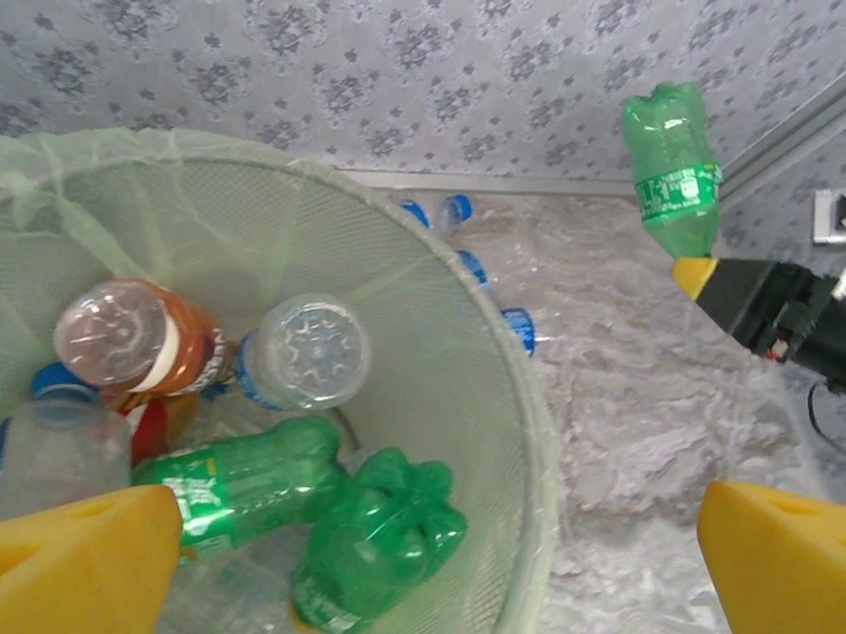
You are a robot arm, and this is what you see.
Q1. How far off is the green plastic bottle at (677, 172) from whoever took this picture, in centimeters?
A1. In this image, the depth of the green plastic bottle at (677, 172) is roughly 38.9 cm.

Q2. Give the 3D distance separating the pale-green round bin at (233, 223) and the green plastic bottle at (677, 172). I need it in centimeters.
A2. Taking depth into account, the pale-green round bin at (233, 223) and the green plastic bottle at (677, 172) are 31.9 cm apart.

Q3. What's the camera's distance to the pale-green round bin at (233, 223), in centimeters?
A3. The pale-green round bin at (233, 223) has a depth from the camera of 26.2 cm.

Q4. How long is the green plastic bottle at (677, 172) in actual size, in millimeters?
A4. The longest visible dimension of the green plastic bottle at (677, 172) is 133 mm.

